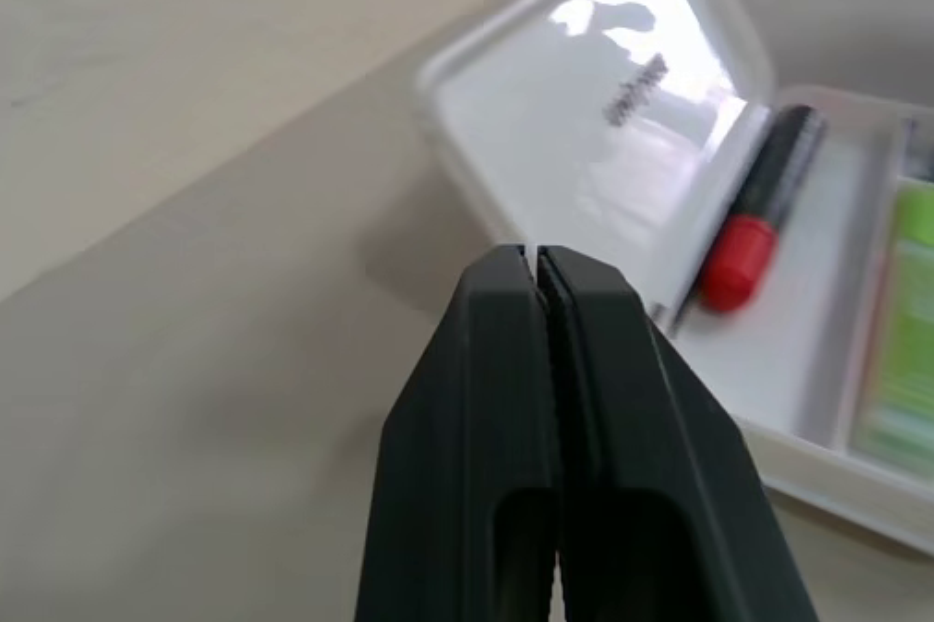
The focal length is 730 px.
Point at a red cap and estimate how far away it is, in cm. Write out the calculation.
Position in the image: (744, 248)
Opposite edges: (710, 251), (762, 277)
Apparent span = √((762 − 710)² + (277 − 251)²) = 58 px
Physical span ≈ 1.6 cm
Depth = focal length × physical span / apparent span = 730 × 1.6 / 58 = 20.1 cm
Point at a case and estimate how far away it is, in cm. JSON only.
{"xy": [597, 111], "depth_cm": 21.3}
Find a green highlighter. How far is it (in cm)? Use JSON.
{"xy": [912, 425], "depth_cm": 16.9}
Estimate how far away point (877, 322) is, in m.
0.198
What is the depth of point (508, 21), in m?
0.191
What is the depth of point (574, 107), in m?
0.206
